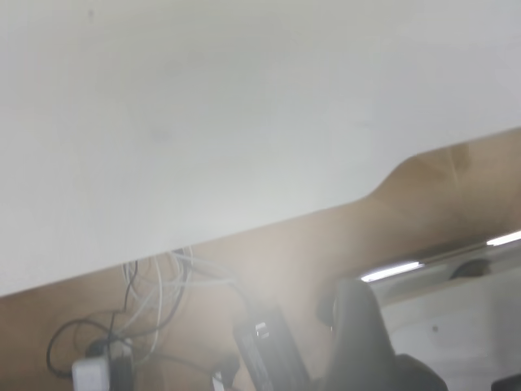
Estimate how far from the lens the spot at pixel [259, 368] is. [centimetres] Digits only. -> 110.5
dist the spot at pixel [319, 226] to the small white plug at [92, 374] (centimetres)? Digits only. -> 57.2
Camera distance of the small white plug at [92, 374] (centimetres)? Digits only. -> 102.5
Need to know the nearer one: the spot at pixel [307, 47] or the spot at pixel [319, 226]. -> spot at pixel [307, 47]
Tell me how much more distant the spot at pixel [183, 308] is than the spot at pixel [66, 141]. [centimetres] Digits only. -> 70.4
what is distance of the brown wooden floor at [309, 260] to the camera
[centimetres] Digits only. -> 114.3
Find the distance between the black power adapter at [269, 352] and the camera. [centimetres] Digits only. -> 110.5
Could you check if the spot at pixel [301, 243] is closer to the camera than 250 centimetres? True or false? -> true
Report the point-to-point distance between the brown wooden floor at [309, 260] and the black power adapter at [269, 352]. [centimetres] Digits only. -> 22.2
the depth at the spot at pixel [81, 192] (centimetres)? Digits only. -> 42.8
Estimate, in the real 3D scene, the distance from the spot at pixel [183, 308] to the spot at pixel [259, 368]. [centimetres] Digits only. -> 21.5
